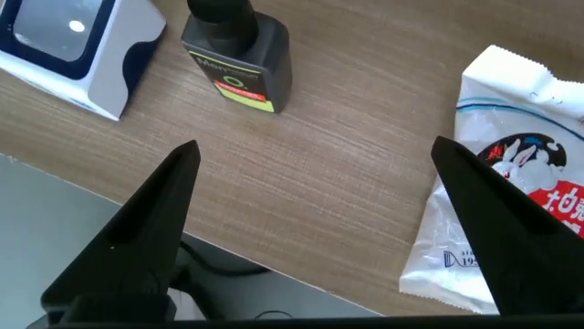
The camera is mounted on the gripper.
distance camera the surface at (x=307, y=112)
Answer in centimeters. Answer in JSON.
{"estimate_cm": 28.6}
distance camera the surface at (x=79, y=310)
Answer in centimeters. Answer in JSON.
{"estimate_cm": 5.8}
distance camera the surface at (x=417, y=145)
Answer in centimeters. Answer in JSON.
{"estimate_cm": 28.0}
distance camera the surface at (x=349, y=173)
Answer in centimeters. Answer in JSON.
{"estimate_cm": 27.8}
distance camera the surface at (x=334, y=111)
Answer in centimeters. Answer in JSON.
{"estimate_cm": 28.6}
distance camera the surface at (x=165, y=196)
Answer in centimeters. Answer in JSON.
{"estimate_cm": 9.1}
